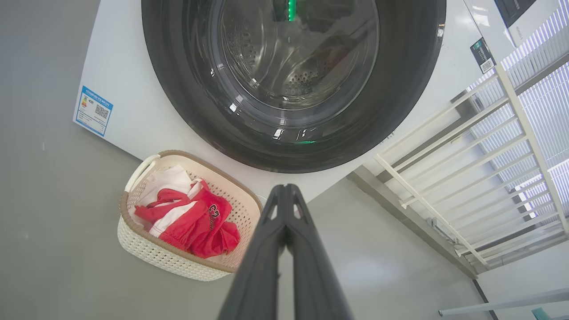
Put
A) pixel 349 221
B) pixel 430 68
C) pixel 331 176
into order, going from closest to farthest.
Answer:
pixel 430 68, pixel 331 176, pixel 349 221

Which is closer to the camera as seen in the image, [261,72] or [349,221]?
[261,72]

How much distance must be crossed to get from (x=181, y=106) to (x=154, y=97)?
0.074m

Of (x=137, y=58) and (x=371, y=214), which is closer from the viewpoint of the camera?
(x=137, y=58)

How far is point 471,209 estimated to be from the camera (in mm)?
1674

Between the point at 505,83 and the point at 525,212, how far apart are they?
1.093m

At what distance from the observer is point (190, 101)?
0.398 m

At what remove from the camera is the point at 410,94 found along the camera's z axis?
36.5 cm

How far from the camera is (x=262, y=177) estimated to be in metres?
0.539

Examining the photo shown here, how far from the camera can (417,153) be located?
60.01 inches

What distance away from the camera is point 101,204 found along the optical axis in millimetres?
429

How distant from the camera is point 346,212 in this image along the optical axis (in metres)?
1.137

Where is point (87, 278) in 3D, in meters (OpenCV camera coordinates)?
(-0.329, 0.206, 0.347)

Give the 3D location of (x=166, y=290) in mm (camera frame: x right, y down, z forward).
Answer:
(-228, 260, 412)

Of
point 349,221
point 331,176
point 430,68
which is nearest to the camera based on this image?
point 430,68

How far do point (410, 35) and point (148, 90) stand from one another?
0.468 m

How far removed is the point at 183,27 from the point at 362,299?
965 millimetres

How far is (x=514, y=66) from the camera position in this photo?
1.100m

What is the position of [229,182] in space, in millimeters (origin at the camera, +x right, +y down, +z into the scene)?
(-136, 66, 539)

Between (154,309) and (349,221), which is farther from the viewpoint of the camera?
(349,221)

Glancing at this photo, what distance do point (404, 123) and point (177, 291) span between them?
1.859 ft

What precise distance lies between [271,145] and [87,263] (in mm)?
385

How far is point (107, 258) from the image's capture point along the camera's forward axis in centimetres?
38.3
